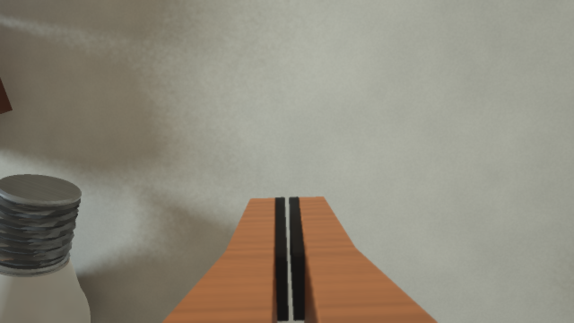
> How much lateral travel brings the tool tip in line with the bulb?
My estimate is 7.9 centimeters to the left.
> Starting from the current fingertip position, how should the arm move in the gripper frame to reach the surface at <424, 233>?
Head 5.2 centimeters to the right, 3.1 centimeters down and 4.0 centimeters forward.
> Still short of the surface at <562, 291> after the jaws advance 1 centimeter straight ahead?
yes
> Need to know: does aligning with the surface at <562, 291> require a leftward move of the jaws?
no
> Would the gripper still be short of the surface at <334, 201> after advancing 2 centimeters in the direction it points?
yes
> Please say if the surface at <334, 201> is on the left or right of the tool.
Right, no doubt.
> The bulb: how far above or below the gripper axis, as the wrist camera sees it?
Go 2.4 centimeters down.
